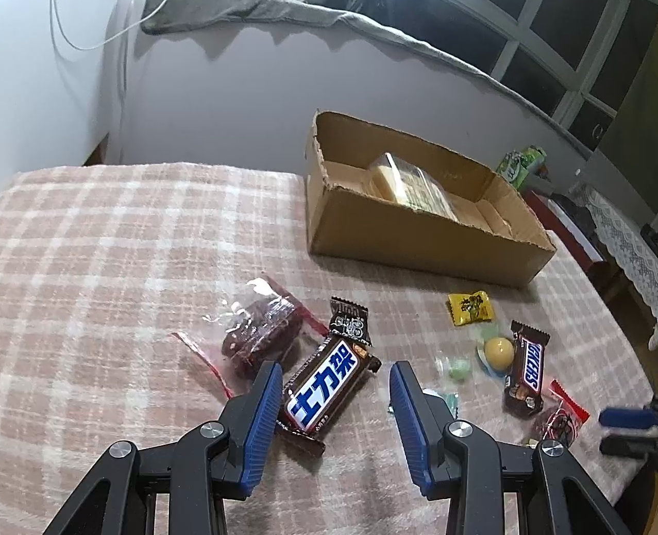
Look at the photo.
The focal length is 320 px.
Which object has the greater depth, the spot at <263, 369> or the spot at <432, 408>? the spot at <263, 369>
Quick one: depth of the spot at <387, 253>? approx. 0.254 m
For my depth test, please say which of the spot at <254, 470> and the spot at <375, 408> is the farther object. the spot at <375, 408>
